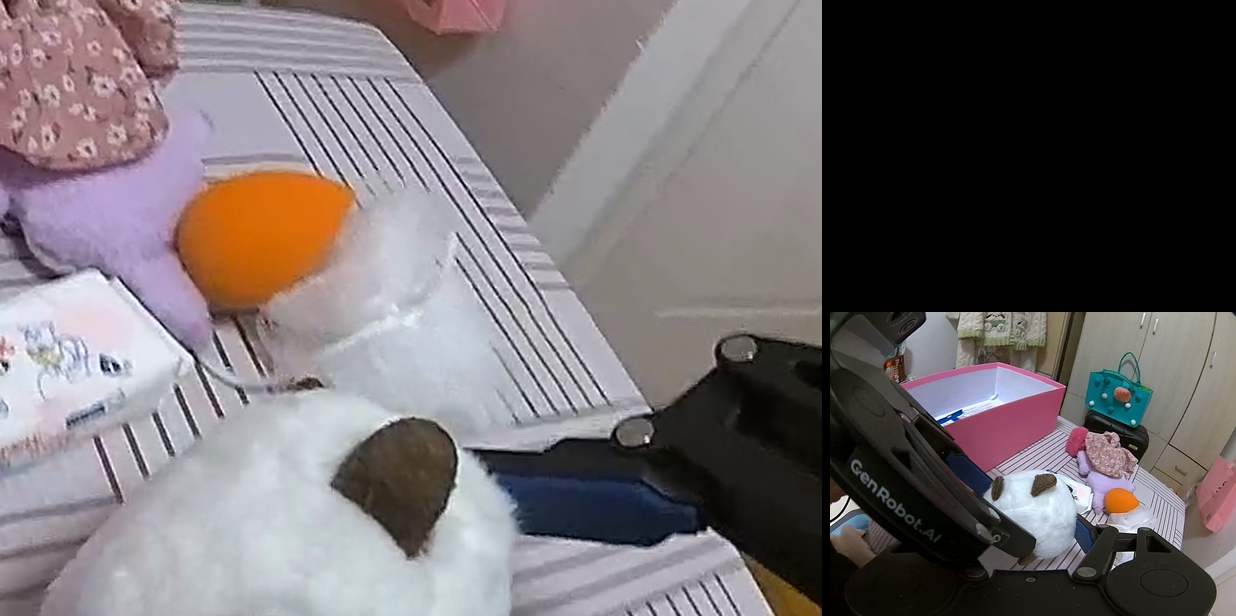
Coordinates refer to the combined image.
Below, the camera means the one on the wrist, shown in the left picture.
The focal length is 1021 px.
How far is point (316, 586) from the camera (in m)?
0.144
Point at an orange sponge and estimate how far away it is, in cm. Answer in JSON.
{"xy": [269, 239], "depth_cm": 29.4}
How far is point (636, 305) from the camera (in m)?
1.148
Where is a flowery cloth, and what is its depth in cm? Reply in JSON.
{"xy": [34, 63], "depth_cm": 27.2}
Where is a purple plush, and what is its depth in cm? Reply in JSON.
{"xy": [89, 214], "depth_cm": 29.3}
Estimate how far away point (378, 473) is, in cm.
14.9
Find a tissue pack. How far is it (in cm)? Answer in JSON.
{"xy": [22, 382], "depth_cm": 25.8}
